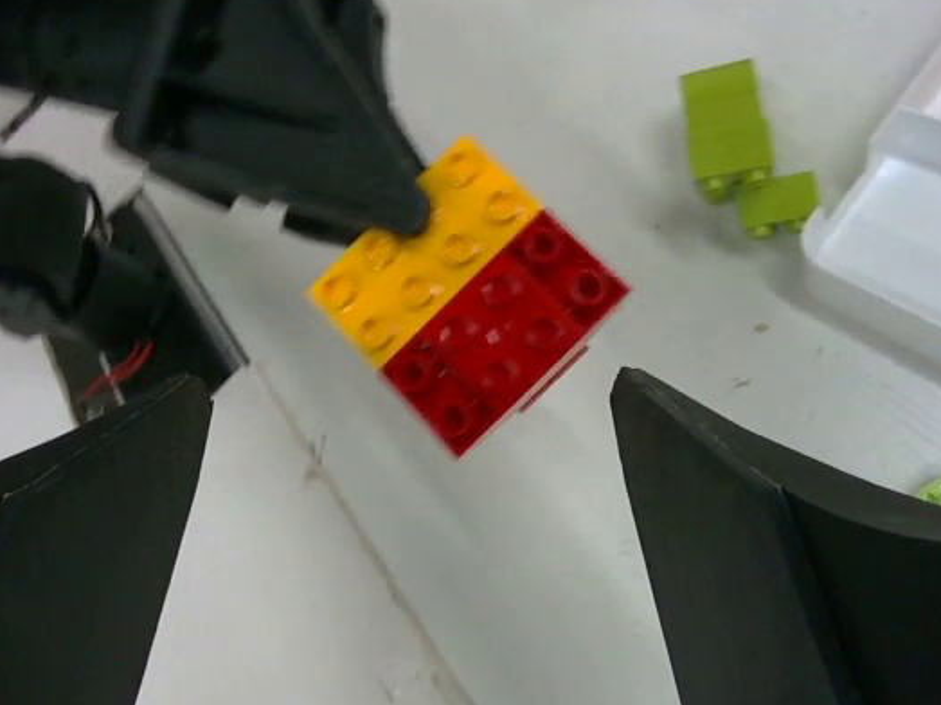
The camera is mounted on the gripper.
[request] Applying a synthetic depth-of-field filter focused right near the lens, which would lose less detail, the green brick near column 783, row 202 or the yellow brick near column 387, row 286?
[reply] The yellow brick
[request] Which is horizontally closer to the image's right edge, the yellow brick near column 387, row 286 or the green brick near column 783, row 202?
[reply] The green brick
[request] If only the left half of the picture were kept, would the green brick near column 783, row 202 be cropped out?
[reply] Yes
